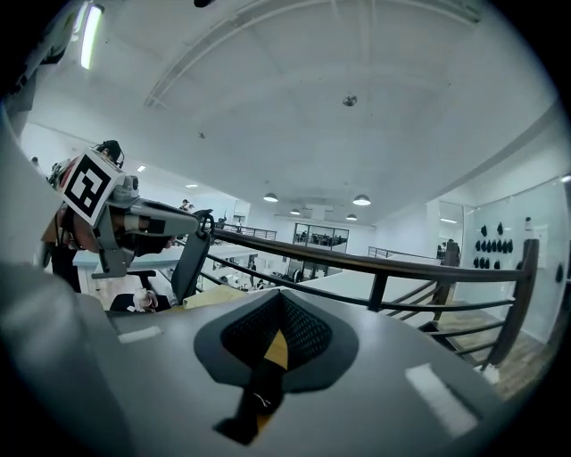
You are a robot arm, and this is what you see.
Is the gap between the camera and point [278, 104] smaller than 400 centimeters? Yes.
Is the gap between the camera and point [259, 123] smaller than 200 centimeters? No.
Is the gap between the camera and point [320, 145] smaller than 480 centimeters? Yes.
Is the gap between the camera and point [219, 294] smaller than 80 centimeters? Yes.
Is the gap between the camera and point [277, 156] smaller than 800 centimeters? Yes.
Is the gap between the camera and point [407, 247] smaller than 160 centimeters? No.
